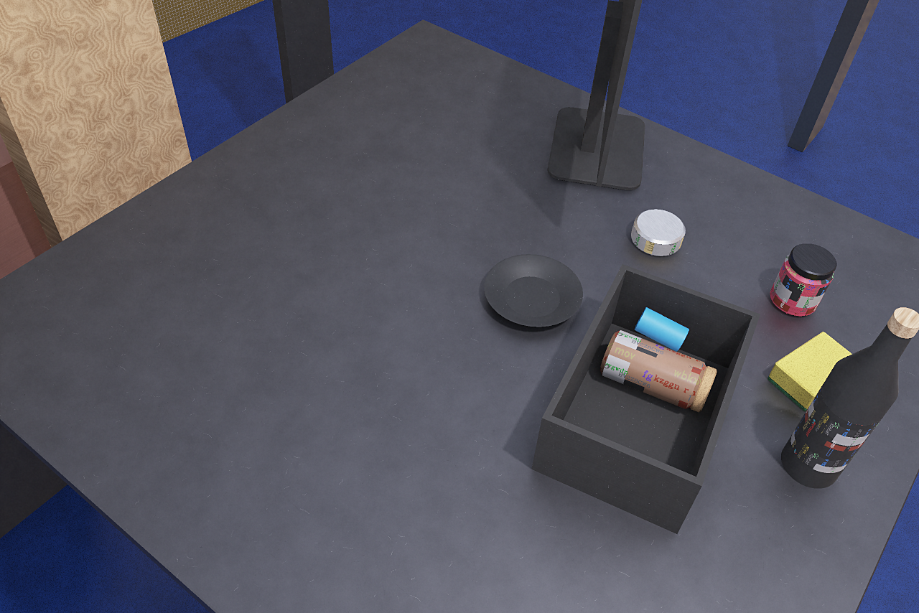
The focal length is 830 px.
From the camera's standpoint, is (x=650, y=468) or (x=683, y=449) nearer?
(x=650, y=468)

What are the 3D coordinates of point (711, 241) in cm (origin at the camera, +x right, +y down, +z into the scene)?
(42.8, -11.0, 141.3)

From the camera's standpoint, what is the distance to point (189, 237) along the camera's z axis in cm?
136.6

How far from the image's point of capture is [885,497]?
43.19 inches

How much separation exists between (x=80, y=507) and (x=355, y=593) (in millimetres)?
1100

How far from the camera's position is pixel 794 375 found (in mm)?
1177

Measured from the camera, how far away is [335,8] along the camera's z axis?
3.275 m

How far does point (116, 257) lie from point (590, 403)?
2.552 feet

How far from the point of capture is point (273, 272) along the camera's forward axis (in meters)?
1.321

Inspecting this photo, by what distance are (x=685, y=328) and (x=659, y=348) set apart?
0.045 m

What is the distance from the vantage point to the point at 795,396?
1.185 m

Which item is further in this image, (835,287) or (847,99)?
(847,99)

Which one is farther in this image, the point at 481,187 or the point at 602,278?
the point at 481,187

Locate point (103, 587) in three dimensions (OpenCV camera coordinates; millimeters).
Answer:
(-727, 575, 1703)

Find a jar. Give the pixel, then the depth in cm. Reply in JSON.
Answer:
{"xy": [658, 371], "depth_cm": 113.9}

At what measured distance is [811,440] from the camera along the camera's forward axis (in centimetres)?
105.1

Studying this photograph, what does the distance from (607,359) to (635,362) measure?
0.039m

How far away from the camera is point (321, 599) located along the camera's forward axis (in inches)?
38.39

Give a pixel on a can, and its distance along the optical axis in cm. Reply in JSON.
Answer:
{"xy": [658, 232], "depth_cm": 137.0}
